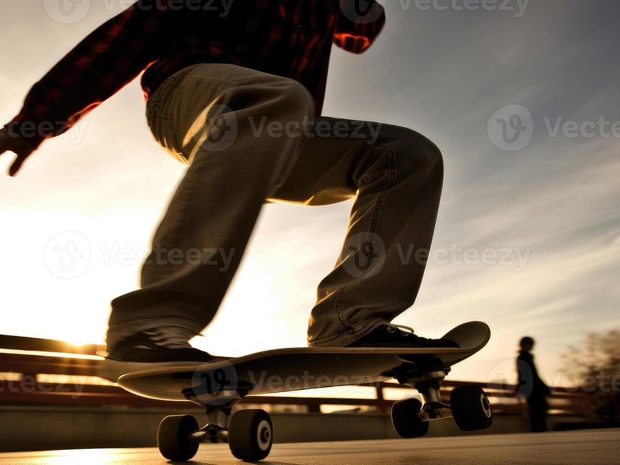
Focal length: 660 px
Could you estimate how far the skateboard deck located at (303,367) is from the camera in feet? Tell me briefly. -> Maybe 4.1 ft.
Where along the depth axis is the shoe located at (152,352), counting from the camera in feet? Answer in a sentence. -> I'd estimate 3.8 ft.
Kindly provide the distance between the skateboard truck located at (218,424) and the shoe located at (152,352). Answer in feet. Tell me briefly. -> Roughly 0.7 ft in a straight line.
what depth is the skateboard truck located at (218,424) at
Answer in feet. Tell me briefly. -> 4.1 ft.
The spot at (386,276) from the khaki pants located at (281,167), distance in feet? Answer in a sentence. -> I get 1.1 ft.
